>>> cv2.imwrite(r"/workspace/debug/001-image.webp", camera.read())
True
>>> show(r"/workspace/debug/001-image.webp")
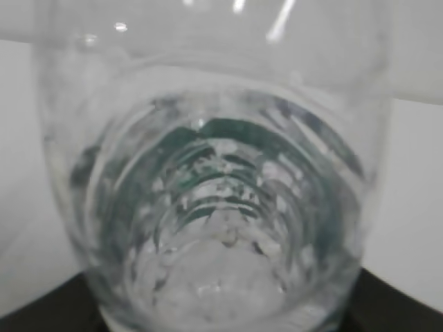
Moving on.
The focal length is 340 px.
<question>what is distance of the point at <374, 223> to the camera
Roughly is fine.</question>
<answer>around 12 inches</answer>
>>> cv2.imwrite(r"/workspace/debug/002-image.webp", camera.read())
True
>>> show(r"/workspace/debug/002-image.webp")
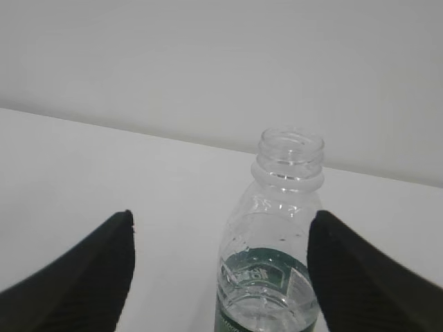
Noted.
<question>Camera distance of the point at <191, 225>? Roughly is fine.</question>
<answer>around 14 inches</answer>
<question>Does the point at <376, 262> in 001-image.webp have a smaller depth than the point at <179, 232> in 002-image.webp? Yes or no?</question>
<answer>yes</answer>
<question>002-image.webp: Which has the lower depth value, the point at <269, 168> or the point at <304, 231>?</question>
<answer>the point at <304, 231></answer>
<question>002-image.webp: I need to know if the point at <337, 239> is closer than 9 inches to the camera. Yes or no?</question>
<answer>yes</answer>
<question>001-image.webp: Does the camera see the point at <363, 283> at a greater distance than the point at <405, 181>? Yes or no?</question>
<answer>no</answer>
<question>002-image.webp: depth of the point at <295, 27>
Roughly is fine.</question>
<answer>around 16 inches</answer>
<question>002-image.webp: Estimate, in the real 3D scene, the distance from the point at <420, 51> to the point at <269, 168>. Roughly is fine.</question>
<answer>around 9 inches</answer>
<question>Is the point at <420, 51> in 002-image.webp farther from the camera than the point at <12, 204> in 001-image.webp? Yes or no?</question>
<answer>yes</answer>
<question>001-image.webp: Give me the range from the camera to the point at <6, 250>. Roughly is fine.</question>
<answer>around 11 inches</answer>
